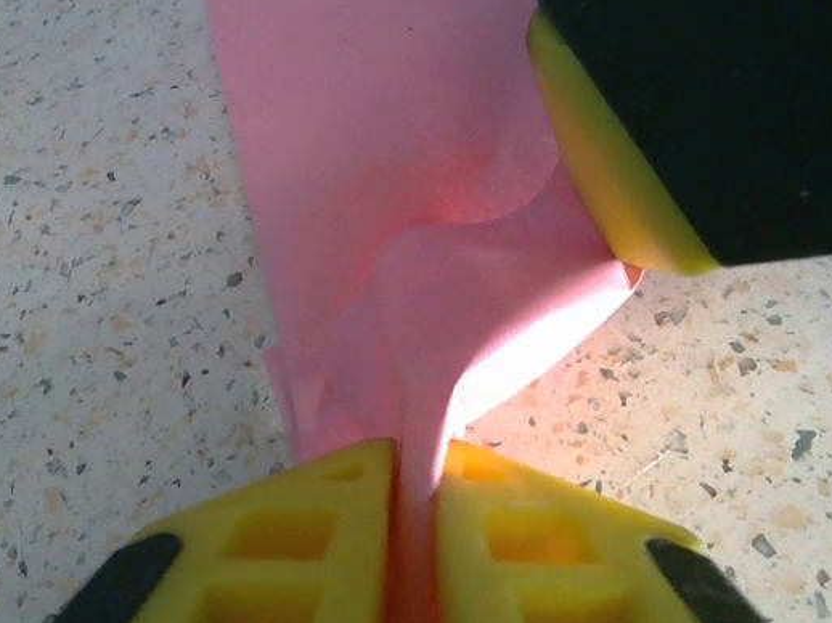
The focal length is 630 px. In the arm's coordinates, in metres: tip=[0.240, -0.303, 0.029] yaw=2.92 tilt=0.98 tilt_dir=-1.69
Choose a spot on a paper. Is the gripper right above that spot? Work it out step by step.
Paper: at (370, 84)
Spot straight below the gripper: (427, 489)
Offset right in the image ~ -0.012 m
Offset up in the image ~ 0.091 m
Image right, in the arm's axes = (cos(yaw), sin(yaw)) = (cos(2.92), sin(2.92)) = (-0.976, 0.220)
Image up, in the arm's axes = (-sin(yaw), cos(yaw)) = (-0.220, -0.976)
Move = offset right * image right + offset up * image up = -0.012 * (-0.976, 0.220) + 0.091 * (-0.220, -0.976) = (-0.008, -0.091) m
Target = tip + move = (0.240, -0.303) + (-0.008, -0.091) = (0.232, -0.394) m
Length of the move = sqrt((-0.008)**2 + (-0.091)**2) = 0.091 m
Lined up (within 0.02 m)? 0.091 >= 0.02, so no
